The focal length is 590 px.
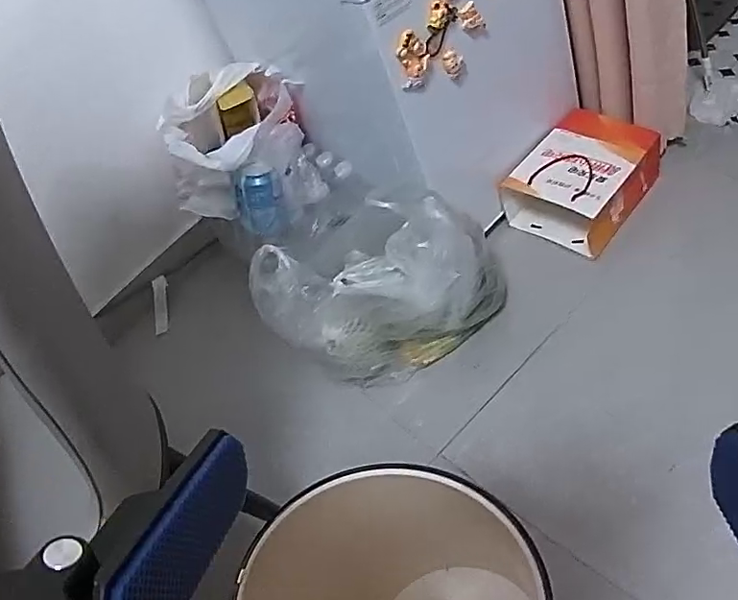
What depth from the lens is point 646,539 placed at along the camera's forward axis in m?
0.68

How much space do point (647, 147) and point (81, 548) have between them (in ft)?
3.61

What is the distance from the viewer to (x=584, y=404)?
2.741 ft

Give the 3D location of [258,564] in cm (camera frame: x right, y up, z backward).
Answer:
(-9.3, -20.7, -42.7)

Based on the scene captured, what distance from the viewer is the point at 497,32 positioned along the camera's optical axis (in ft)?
2.88

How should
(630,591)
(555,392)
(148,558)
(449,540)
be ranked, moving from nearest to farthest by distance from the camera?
(148,558)
(449,540)
(630,591)
(555,392)

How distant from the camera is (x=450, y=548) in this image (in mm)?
543

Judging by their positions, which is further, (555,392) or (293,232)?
(293,232)

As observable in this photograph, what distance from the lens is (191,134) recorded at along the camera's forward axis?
3.468ft

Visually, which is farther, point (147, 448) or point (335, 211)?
point (335, 211)

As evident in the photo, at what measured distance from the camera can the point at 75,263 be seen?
121.1cm

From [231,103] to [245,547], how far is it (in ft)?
2.56

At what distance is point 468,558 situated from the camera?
55.0 centimetres

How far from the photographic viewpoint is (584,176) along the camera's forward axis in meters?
0.98

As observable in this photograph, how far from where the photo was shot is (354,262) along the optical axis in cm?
94.1

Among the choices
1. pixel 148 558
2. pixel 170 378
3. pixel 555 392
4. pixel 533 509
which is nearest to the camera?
pixel 148 558

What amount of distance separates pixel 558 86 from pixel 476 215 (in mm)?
305

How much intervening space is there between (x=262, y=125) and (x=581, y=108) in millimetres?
632

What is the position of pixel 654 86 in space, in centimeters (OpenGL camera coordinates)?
(51.9, 39.6, -94.9)

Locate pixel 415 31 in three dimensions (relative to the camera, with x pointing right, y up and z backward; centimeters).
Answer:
(5.6, 38.2, -78.0)

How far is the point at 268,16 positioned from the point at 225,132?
24.8 centimetres

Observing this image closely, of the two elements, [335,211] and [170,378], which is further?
[170,378]

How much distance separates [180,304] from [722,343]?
1096mm
